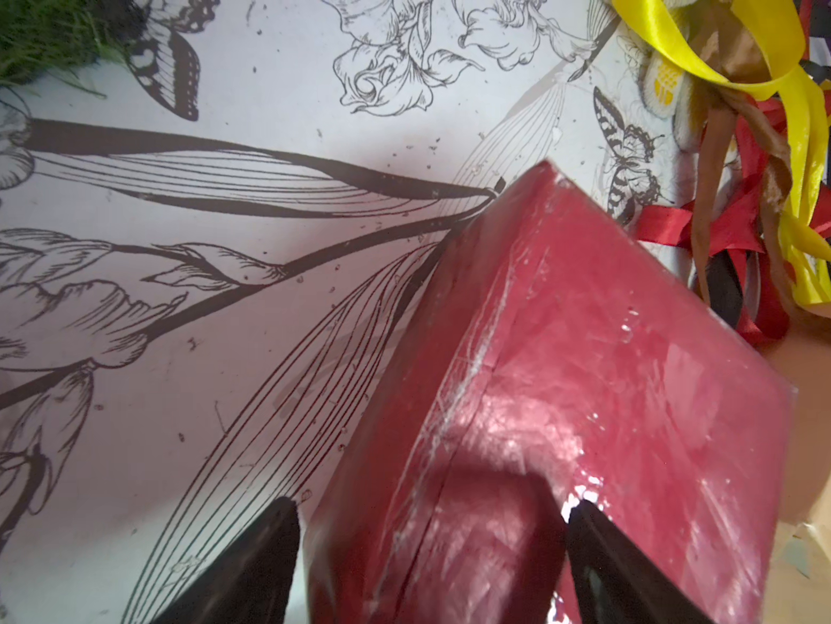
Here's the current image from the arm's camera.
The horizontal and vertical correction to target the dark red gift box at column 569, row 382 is 3.6 cm right and 2.8 cm up.
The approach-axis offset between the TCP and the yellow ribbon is 20.1 cm.
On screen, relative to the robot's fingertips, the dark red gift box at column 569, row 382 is higher.
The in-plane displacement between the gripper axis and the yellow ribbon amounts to 27.2 cm right and 1.0 cm up.
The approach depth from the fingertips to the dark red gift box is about 1.8 cm.
